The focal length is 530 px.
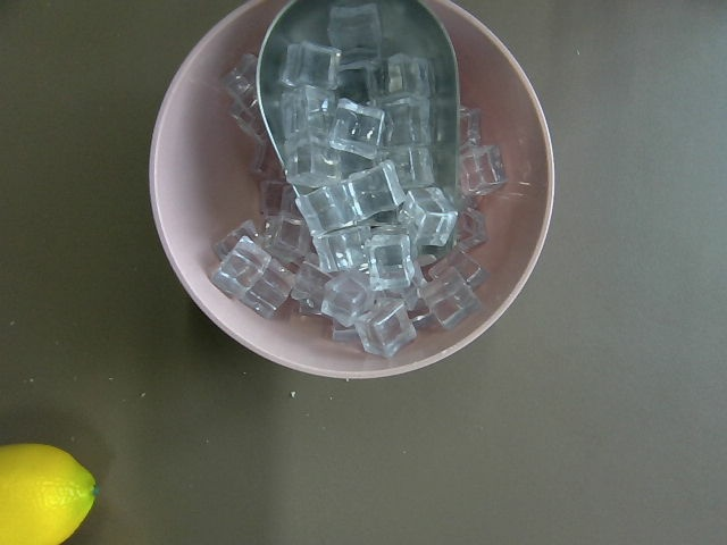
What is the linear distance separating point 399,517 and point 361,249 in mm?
198

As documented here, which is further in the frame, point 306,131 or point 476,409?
point 476,409

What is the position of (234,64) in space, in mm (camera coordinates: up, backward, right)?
(112, -284, -70)

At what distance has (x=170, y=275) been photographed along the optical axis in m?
0.352

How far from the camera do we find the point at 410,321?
285 millimetres

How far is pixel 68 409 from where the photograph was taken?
0.348 meters

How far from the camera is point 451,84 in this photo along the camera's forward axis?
10.04 inches

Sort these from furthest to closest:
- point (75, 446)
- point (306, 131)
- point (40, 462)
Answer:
1. point (75, 446)
2. point (40, 462)
3. point (306, 131)

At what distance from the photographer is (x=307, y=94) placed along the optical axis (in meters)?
0.269

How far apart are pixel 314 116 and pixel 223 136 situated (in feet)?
0.225

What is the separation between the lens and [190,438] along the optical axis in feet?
1.151

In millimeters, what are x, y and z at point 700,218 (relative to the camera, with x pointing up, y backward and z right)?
(37, -368, 235)

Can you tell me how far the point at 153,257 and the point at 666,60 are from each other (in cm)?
38.0

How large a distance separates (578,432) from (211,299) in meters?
0.263

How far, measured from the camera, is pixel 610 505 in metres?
0.362

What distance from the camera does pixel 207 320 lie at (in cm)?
35.3

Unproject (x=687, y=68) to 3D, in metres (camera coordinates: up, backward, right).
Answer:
(0.143, -0.369, 0.228)

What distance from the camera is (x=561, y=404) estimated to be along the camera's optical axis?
14.24 inches

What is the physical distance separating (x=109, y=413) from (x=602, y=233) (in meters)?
0.356

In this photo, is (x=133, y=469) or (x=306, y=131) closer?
(x=306, y=131)

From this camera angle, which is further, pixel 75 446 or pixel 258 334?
pixel 75 446

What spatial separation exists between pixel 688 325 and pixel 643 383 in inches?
2.04

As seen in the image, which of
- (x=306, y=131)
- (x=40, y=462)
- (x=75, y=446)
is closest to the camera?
(x=306, y=131)
